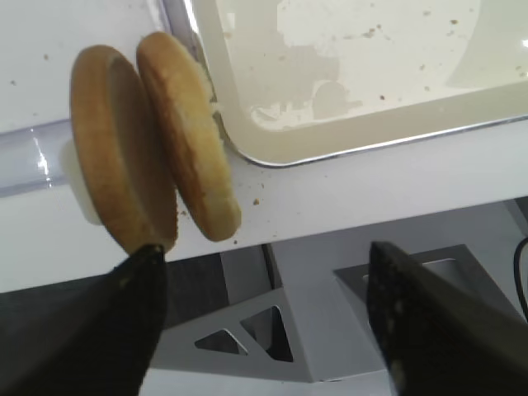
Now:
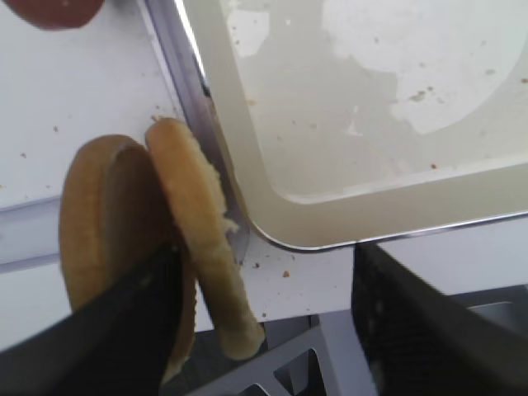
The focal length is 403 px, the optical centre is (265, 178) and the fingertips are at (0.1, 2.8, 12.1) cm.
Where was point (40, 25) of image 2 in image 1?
out of view
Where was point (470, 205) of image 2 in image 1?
[412, 127]
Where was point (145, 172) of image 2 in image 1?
[134, 88]
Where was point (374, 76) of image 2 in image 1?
[333, 13]
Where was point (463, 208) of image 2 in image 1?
[406, 128]
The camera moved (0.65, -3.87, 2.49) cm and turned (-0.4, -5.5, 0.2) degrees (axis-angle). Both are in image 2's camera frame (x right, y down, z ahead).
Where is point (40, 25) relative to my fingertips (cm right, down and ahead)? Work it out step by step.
In image 1: out of view, so can't triangulate
Depth by eye ≈ 11.9 cm
Right of the camera = (x − centre x) × depth / focal length = (40 − 265) × 11.9 / 403 = -6.6 cm
Down from the camera = (y − centre y) × depth / focal length = (25 − 178) × 11.9 / 403 = -4.5 cm
From the fingertips = (right, down, depth) − fingertips = (-6.6, -4.5, 11.9) − (0.1, 2.8, 12.1) = (-6.7, -7.3, -0.2) cm
Would the fingertips close on that exact spot? no
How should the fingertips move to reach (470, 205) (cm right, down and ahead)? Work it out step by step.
In image 1: (412, 127)
Lens distortion: small
With the camera's turn undone = (412, 127) rotated by (0.4, 5.5, -0.2) degrees = (458, 121)
Parallax in y = 121 − 205 = -84 px
Pixels from centre = 121 − 178 = -57 px
Depth = (focal length × move down − pixels from centre × move ahead) / parallax = (403 × (-3.87) − (-57) × 2.49) / (-84) = (-1559.61 − (-141.93)) / (-84) = -1417.68 / (-84) = 16.9 cm
Right of the camera = (x − centre x) × depth / focal length = (470 − 265) × 16.9 / 403 = 8.6 cm
Down from the camera = (y − centre y) × depth / focal length = (205 − 178) × 16.9 / 403 = 1.1 cm
From the fingertips = (right, down, depth) − fingertips = (8.6, 1.1, 16.9) − (0.1, 2.8, 12.1) = (8.5, -1.7, 4.8) cm
Would the fingertips close on that exact spot? no
